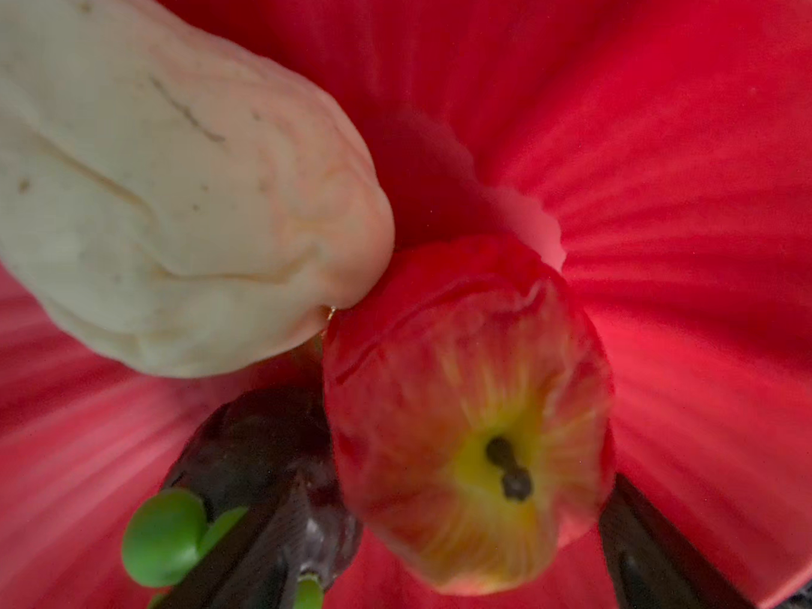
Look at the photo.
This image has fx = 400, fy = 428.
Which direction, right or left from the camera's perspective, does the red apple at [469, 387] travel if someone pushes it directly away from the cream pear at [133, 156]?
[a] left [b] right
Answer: b
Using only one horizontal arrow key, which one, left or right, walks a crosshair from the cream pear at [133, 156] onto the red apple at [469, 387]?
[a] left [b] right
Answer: b
